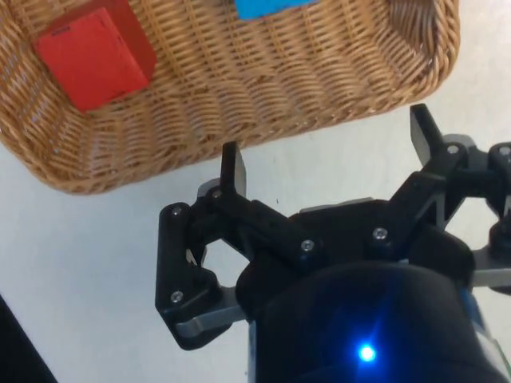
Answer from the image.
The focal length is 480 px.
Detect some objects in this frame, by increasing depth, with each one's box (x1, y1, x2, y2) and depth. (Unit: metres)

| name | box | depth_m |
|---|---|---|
| red box | [35, 0, 156, 111] | 0.283 |
| wicker basket | [0, 0, 459, 194] | 0.353 |

